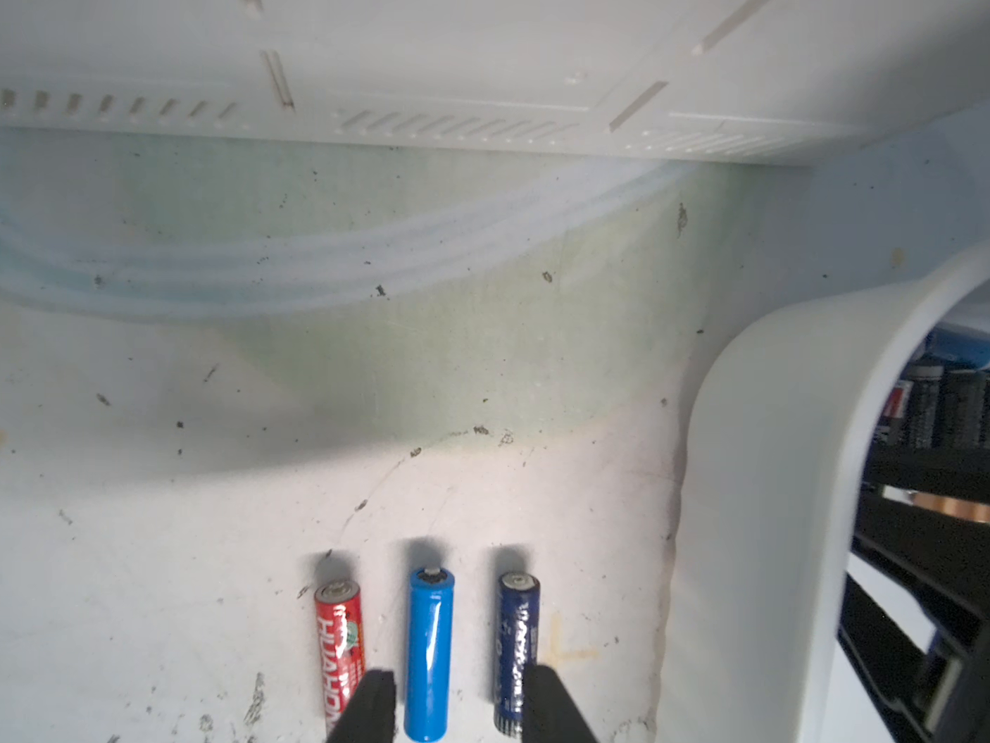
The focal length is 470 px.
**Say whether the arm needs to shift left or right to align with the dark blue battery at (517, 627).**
With respect to the fingers, the dark blue battery at (517, 627) is located on the right.

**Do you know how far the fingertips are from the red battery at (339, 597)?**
Measured from the fingertips, the red battery at (339, 597) is 5.5 centimeters away.

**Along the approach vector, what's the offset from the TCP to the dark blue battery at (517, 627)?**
To be level with the dark blue battery at (517, 627), the gripper must still advance 3.9 centimeters.

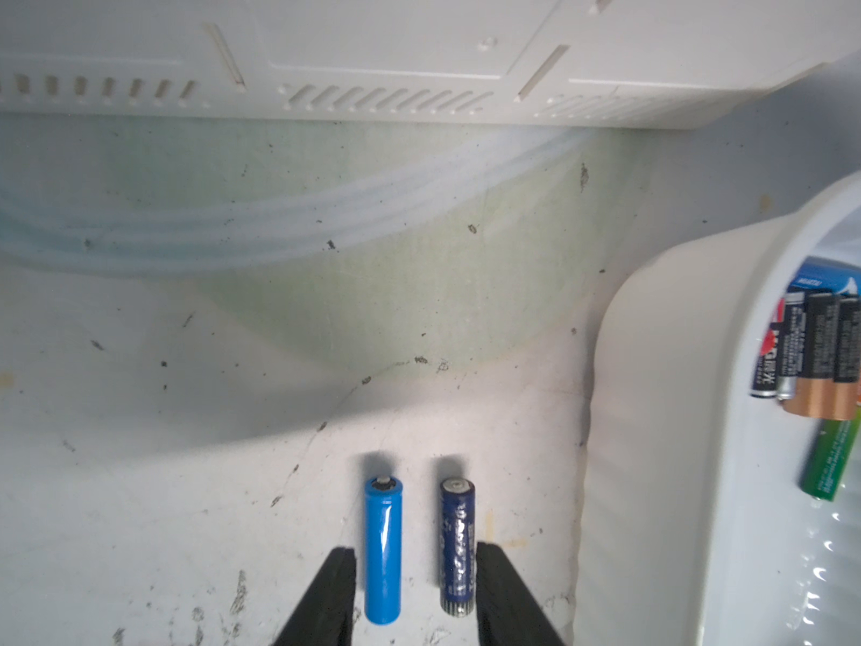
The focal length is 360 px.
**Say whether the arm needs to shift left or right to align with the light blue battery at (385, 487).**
With respect to the fingers, the light blue battery at (385, 487) is located on the left.

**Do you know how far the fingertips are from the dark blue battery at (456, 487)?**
Measured from the fingertips, the dark blue battery at (456, 487) is 4.2 centimeters away.

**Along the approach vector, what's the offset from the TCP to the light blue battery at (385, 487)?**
To be level with the light blue battery at (385, 487), the gripper must still advance 3.1 centimeters.

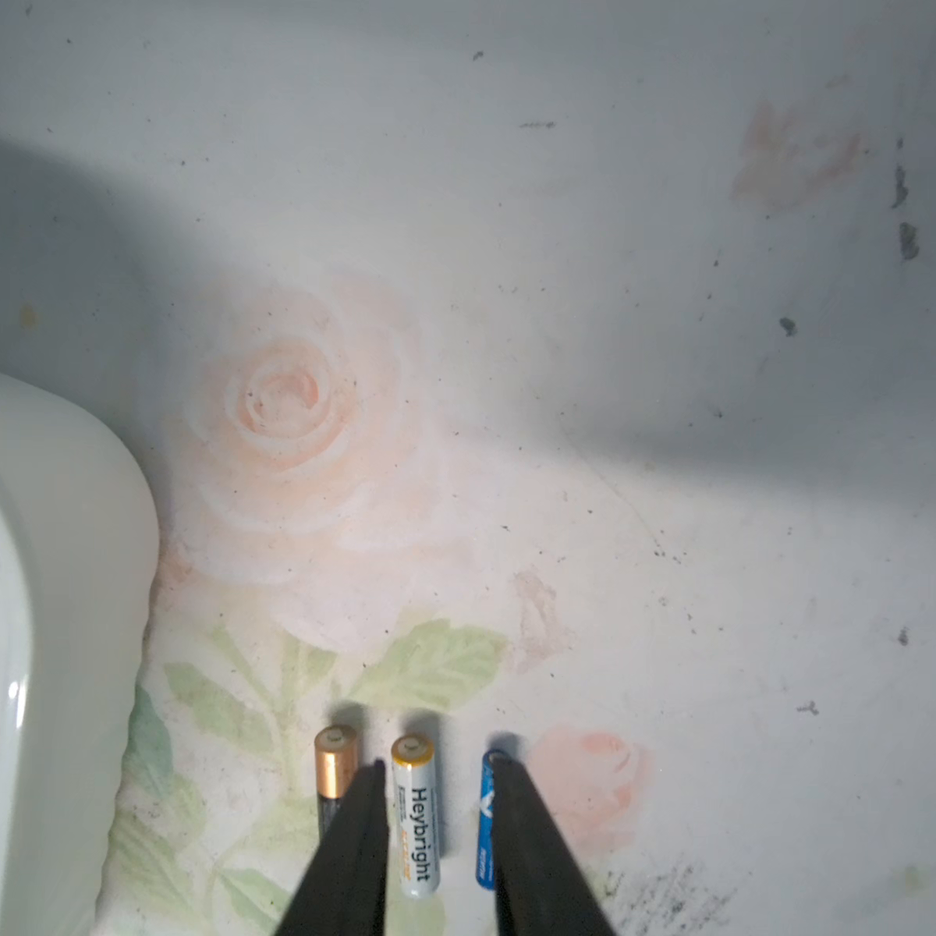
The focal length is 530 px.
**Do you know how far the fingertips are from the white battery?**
Measured from the fingertips, the white battery is 8.8 centimeters away.

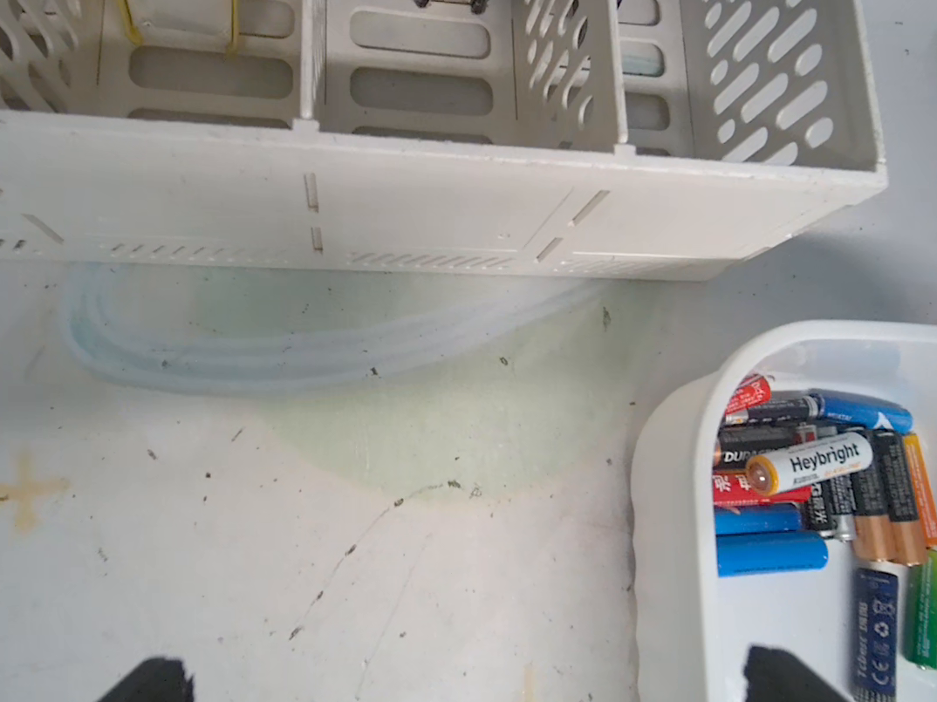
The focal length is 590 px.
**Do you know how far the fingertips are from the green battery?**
Measured from the fingertips, the green battery is 23.8 centimeters away.

